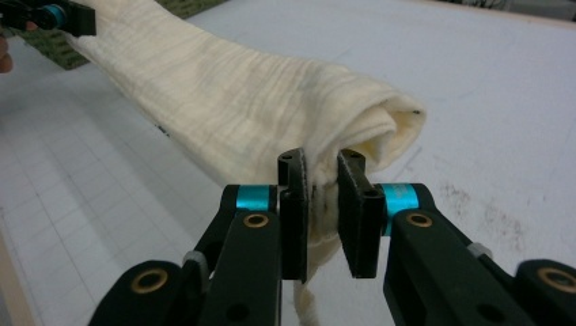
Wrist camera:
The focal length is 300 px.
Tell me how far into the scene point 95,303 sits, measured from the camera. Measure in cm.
15.9 cm

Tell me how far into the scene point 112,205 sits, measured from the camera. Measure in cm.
20.6 cm

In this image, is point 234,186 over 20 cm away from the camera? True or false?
false

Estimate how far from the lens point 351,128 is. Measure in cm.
10.6 cm

